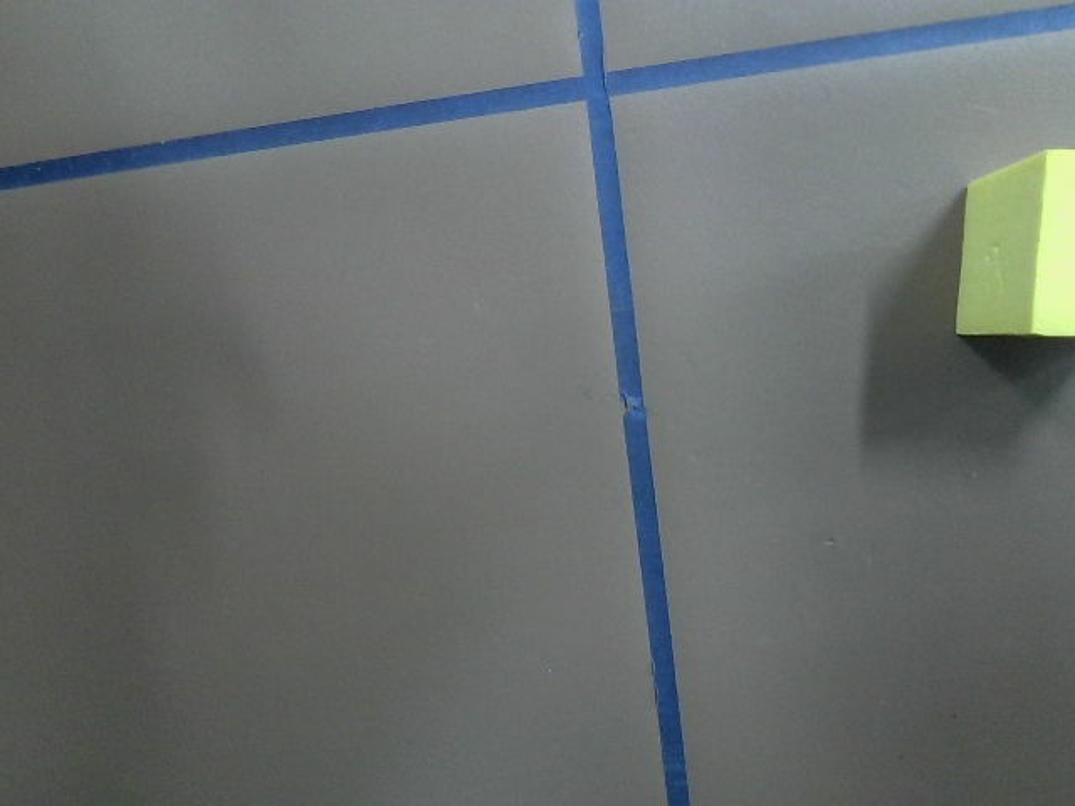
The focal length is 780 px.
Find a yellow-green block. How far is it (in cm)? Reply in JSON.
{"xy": [1017, 277], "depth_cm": 27.6}
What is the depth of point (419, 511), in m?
0.347
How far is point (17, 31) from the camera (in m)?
0.337
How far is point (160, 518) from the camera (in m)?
0.356
